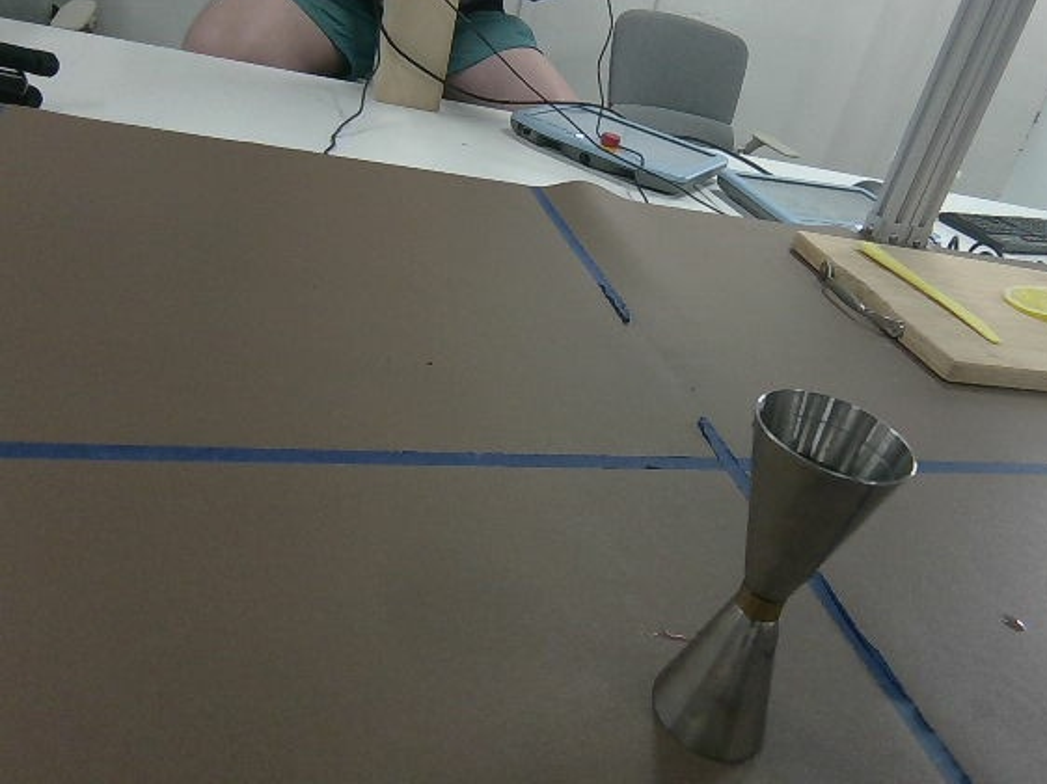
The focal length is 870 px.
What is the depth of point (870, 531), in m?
0.426
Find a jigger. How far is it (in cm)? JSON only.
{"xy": [796, 490], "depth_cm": 23.7}
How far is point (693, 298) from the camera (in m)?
0.635
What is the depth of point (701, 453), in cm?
44.7
